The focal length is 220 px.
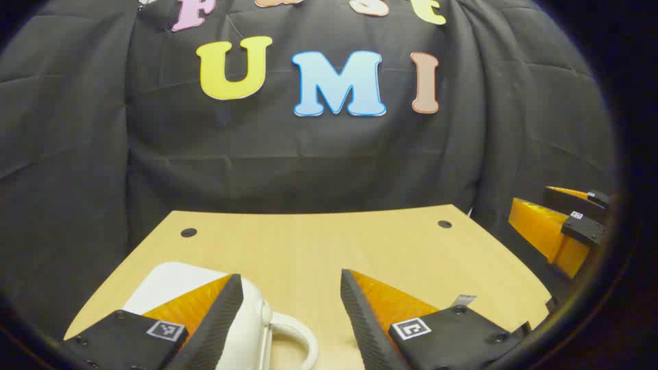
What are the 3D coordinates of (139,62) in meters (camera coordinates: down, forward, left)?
(-0.895, 0.770, 1.150)

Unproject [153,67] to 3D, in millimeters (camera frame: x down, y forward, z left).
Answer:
(-816, 817, 1017)

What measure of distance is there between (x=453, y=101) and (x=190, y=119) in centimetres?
153.1

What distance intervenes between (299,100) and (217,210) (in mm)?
818

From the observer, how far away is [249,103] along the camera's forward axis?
3.276 feet

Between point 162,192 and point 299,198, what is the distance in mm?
849

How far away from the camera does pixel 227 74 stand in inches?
36.58

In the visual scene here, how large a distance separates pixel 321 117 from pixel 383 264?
82.2 cm

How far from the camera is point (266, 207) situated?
1140 millimetres

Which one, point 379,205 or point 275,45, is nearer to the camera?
point 275,45

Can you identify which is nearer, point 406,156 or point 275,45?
point 275,45

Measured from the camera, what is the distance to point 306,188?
3.767 feet

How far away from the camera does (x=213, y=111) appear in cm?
97.9

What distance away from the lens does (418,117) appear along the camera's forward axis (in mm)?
1116

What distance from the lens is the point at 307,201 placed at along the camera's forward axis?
1.164m

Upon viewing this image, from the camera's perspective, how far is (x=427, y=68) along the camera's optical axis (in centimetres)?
101.3
